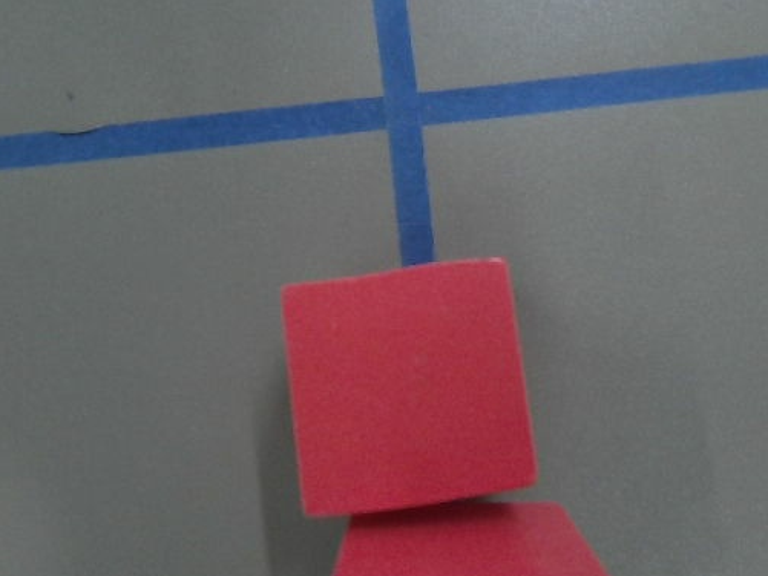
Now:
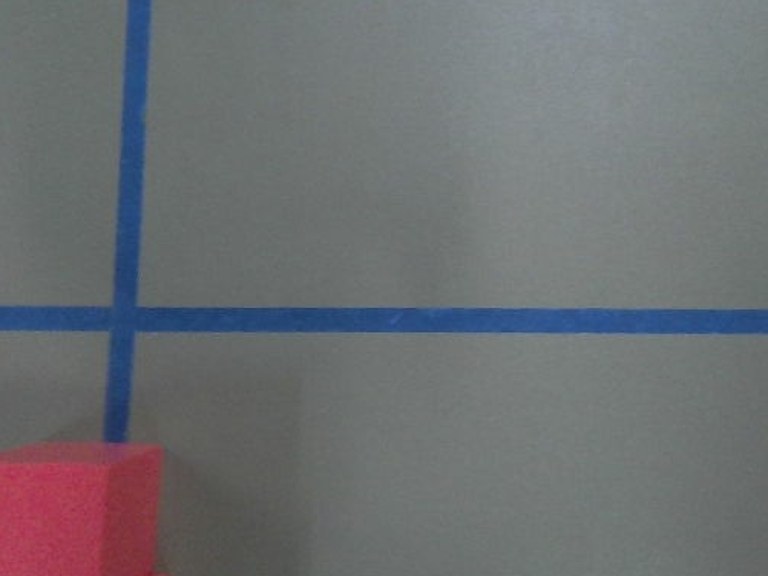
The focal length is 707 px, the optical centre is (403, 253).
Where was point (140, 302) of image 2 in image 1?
[420, 87]
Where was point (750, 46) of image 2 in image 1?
out of view
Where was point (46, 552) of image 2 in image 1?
[433, 390]
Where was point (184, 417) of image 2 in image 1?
[509, 231]
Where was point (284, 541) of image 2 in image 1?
[673, 379]
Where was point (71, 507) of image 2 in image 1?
[458, 322]
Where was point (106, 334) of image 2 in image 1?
[383, 133]
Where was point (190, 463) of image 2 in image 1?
[528, 291]
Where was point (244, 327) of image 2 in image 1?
[570, 101]
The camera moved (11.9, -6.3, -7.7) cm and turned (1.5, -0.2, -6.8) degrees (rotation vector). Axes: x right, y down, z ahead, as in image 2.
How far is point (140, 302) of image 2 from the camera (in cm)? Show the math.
Match in image 1: (420, 87)
Lens distortion: small
With the camera's turn undone = (420, 87) rotated by (-1.5, 0.2, 6.8) degrees = (441, 110)
Disparity in x = 441 − 140 = 301 px
Pixels from centre = 441 − 403 = 38 px
Depth = (focal length × move right − pixels from centre × move ahead) ÷ disparity = (707 × 11.9 − 38 × (-7.7)) ÷ 301 = (8413.3 − (-292.6)) ÷ 301 = 8705.9 ÷ 301 = 28.9 cm
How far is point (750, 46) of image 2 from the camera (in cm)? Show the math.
Match in image 1: out of view, so can't triangulate
Estimated depth ≈ 29.9 cm
